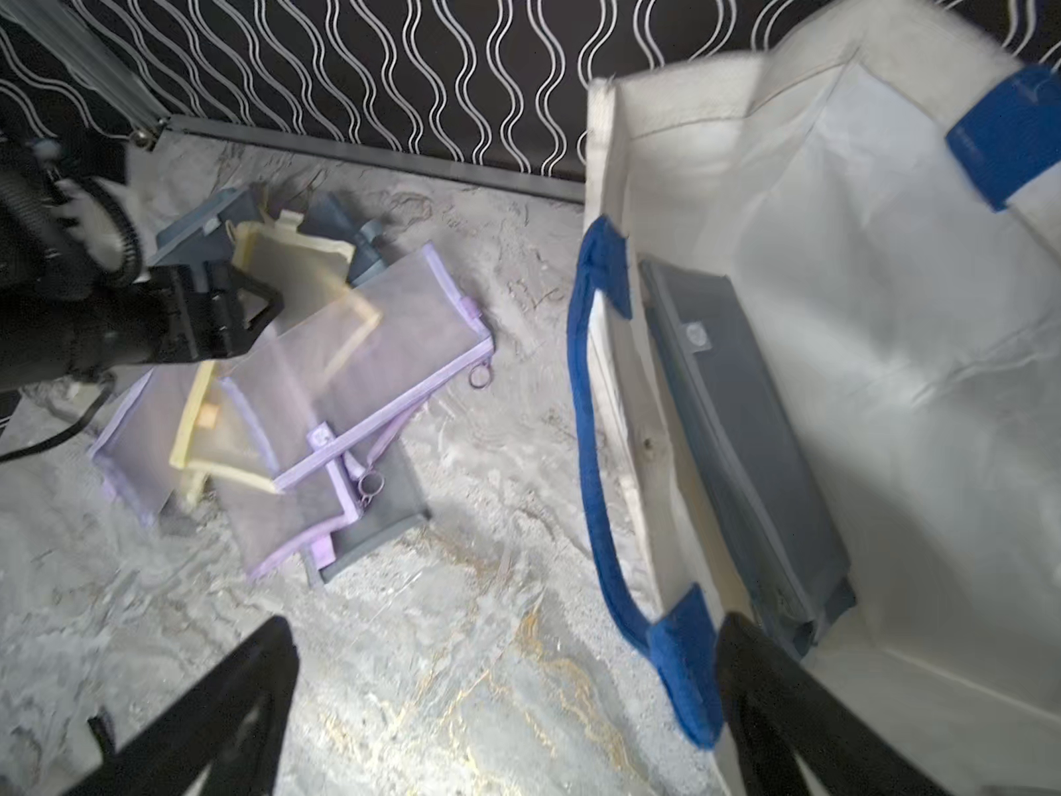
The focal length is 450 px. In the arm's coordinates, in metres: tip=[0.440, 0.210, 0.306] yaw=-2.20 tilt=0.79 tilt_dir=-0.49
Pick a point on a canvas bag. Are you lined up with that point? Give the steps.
Canvas bag: pixel (960, 343)
Going straight down, the gripper lands at: (561, 574)
Offset right in the image ≈ 0.207 m
Offset up in the image ≈ 0.111 m
Image right, in the arm's axes = (cos(yaw), sin(yaw)) = (cos(-2.20), sin(-2.20)) = (-0.589, -0.808)
Image up, in the arm's axes = (-sin(yaw), cos(yaw)) = (0.808, -0.589)
Move = offset right × image right + offset up × image up = 0.207 × (-0.589, -0.808) + 0.111 × (0.808, -0.589) = (-0.032, -0.233) m
Target = tip + move = (0.440, 0.210) + (-0.032, -0.233) = (0.408, -0.023) m
Length of the move = √((-0.032)² + (-0.233)²) = 0.235 m
Lined up (within 0.02 m)? 0.235 ≥ 0.02, so no
